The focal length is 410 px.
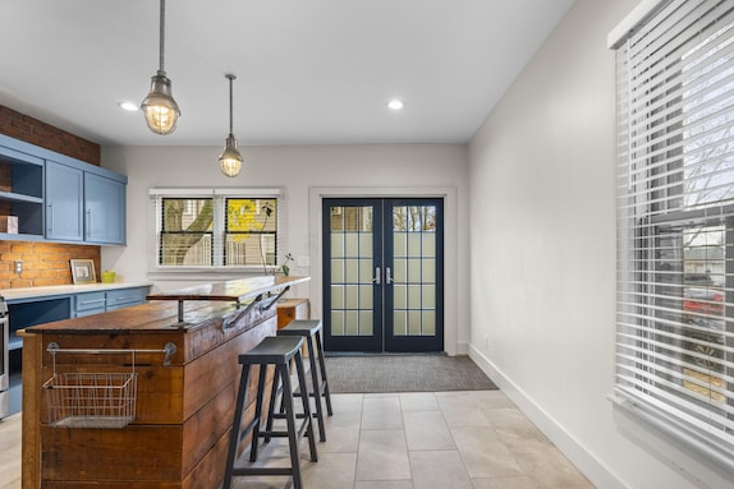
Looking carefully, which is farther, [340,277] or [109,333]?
[340,277]

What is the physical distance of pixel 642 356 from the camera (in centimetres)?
186

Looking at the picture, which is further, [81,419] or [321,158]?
[321,158]

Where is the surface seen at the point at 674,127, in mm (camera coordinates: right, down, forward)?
(1337, -511, 1748)

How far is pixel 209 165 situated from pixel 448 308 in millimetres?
3607

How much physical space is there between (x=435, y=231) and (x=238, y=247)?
2.56 metres

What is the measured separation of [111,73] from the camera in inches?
136

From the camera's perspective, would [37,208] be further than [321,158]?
No

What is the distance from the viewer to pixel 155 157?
5.45m

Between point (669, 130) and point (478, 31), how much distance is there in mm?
1476

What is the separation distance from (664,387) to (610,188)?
0.96 meters

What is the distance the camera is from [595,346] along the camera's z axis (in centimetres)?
217

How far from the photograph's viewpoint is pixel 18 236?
156 inches

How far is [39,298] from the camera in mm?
3706

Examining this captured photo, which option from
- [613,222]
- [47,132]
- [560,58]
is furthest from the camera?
[47,132]

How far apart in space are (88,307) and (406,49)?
13.2 feet

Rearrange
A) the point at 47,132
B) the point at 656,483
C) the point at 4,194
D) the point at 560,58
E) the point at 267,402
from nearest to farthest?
the point at 656,483 → the point at 560,58 → the point at 267,402 → the point at 4,194 → the point at 47,132

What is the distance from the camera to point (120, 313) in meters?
2.24

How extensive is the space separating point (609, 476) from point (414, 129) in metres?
3.78

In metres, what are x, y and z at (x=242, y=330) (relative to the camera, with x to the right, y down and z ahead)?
(-0.79, 0.54, 2.63)

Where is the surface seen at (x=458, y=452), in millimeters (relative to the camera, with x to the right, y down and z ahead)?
(588, 1337, 2584)

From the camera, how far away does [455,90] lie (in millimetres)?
3702

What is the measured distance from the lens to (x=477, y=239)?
486 cm
